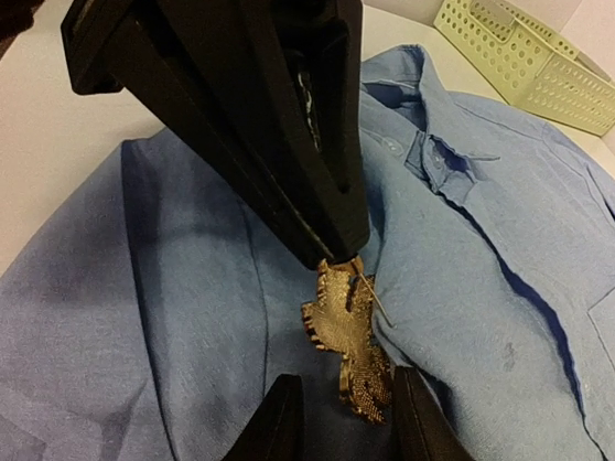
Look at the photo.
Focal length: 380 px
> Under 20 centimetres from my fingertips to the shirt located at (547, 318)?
yes
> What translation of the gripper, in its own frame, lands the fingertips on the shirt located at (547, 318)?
10.0 centimetres to the right; 3.6 centimetres down; 5.6 centimetres forward
